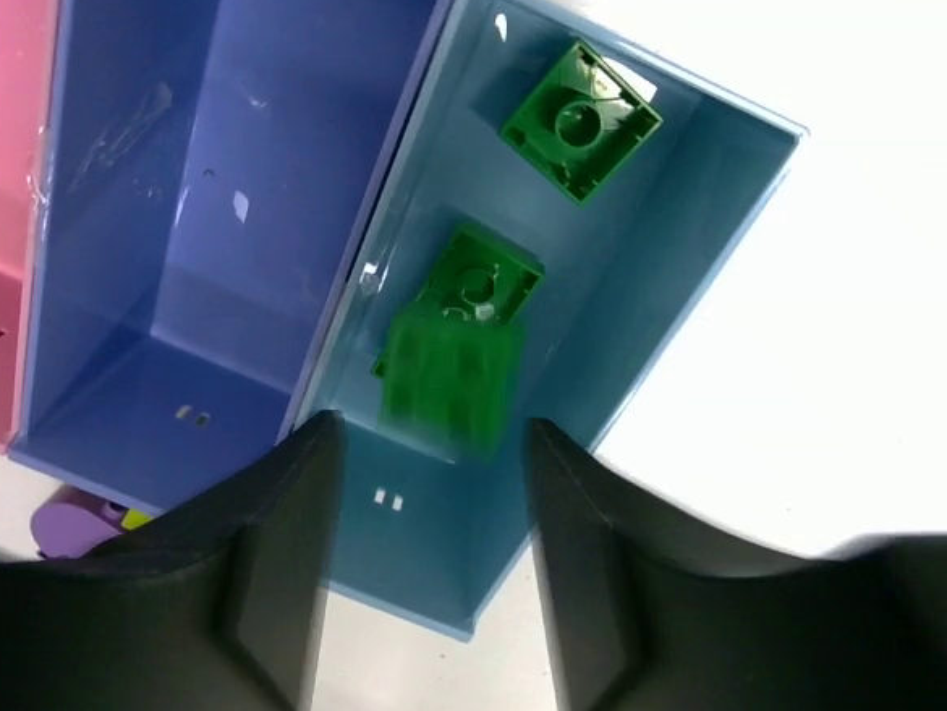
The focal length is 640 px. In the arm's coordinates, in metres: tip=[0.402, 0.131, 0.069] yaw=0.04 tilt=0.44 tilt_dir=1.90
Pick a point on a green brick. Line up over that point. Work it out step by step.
Green brick: pixel (581, 123)
Spot straight below the gripper: (451, 337)
Gap right in the picture ≈ 0.034 m
Gap up in the picture ≈ 0.062 m
Picture right, in the arm's axes = (cos(yaw), sin(yaw)) = (cos(0.04), sin(0.04)) = (0.999, 0.040)
Picture up, in the arm's axes = (-sin(yaw), cos(yaw)) = (-0.040, 0.999)
Move = gap right × picture right + gap up × picture up = 0.034 × (0.999, 0.040) + 0.062 × (-0.040, 0.999) = (0.031, 0.063) m
Goal = tip + move = (0.402, 0.131) + (0.031, 0.063) = (0.433, 0.194) m
Length of the move = √(0.031² + 0.063²) = 0.070 m
Lined up already (within 0.02 m)? 0.070 ≥ 0.02, so no
